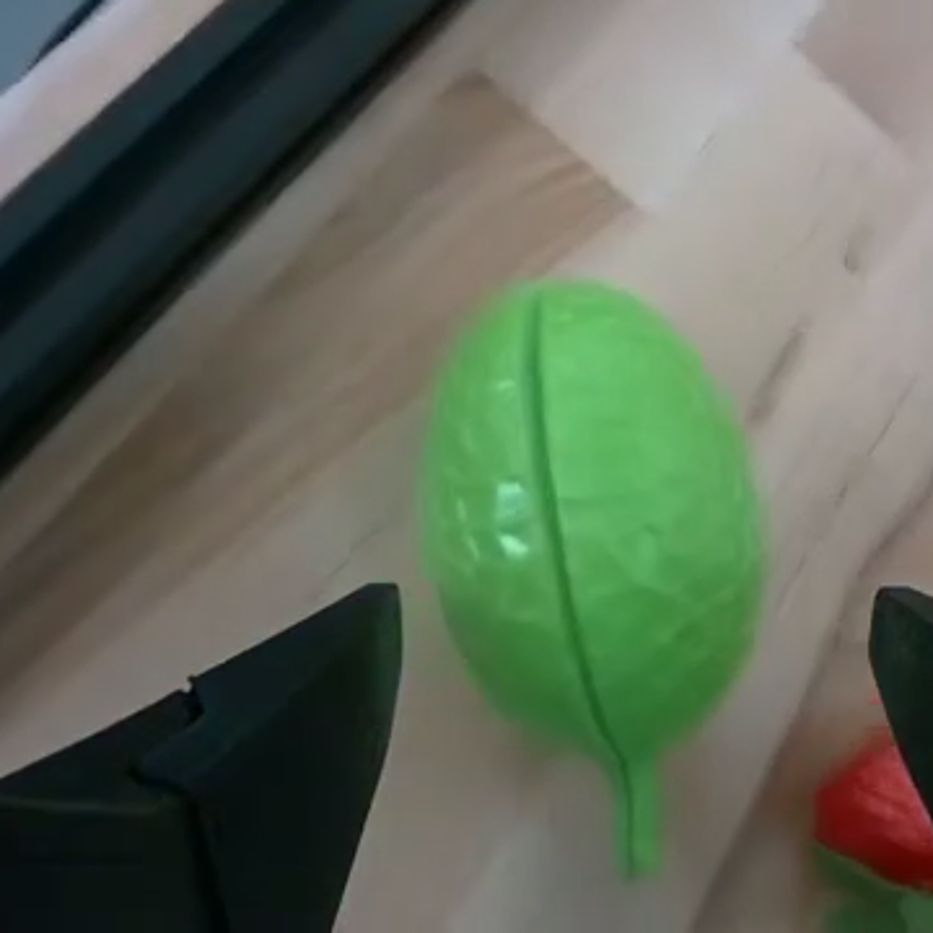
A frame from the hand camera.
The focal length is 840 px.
Does the TCP fall short of the red strawberry after 2 centimetres along its heading? True or false? False
The red strawberry left of the gripper? True or false? False
Gripper-frame vertical error to the red strawberry? To bring the jaws onto the red strawberry vertically in the wrist view, the gripper should travel 4.3 centimetres down.
